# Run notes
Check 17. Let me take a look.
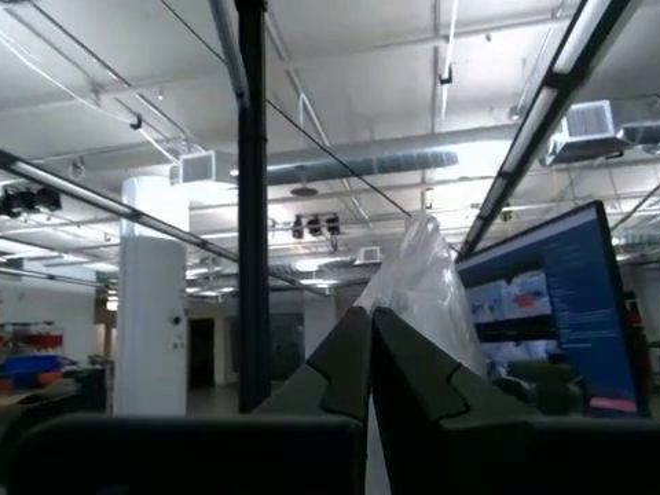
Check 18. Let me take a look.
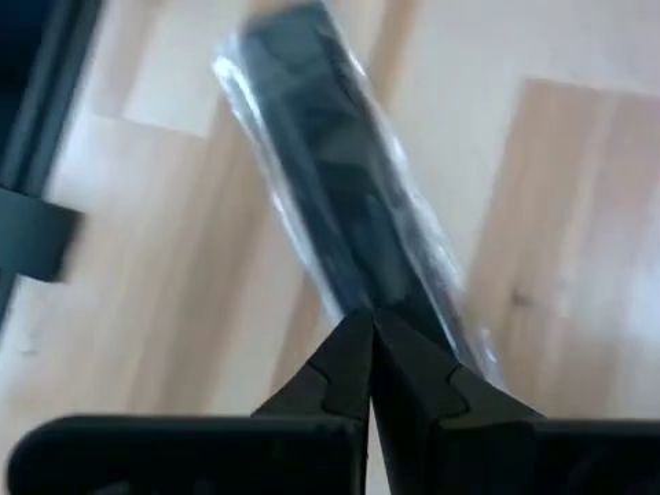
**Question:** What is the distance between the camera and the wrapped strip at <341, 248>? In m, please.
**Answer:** 0.12

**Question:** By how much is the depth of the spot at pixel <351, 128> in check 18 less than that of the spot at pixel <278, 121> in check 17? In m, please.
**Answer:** 3.55

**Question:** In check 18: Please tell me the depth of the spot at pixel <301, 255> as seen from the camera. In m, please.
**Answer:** 0.13

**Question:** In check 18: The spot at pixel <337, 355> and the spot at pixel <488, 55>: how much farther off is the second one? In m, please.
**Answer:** 0.04

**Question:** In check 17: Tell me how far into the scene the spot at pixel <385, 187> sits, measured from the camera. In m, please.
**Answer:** 4.78

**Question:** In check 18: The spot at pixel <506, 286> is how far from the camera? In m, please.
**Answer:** 0.11

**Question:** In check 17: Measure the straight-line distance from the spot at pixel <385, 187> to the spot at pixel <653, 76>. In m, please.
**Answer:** 2.44

